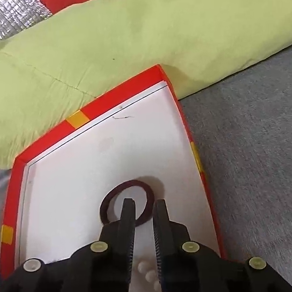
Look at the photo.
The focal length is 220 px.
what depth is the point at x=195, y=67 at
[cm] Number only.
21.4
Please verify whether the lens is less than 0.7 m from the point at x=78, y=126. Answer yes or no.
yes
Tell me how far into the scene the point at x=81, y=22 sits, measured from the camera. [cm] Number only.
22.6
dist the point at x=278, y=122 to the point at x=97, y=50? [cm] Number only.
20.2
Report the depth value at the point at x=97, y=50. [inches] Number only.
8.9
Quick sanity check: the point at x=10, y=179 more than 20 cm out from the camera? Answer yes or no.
yes
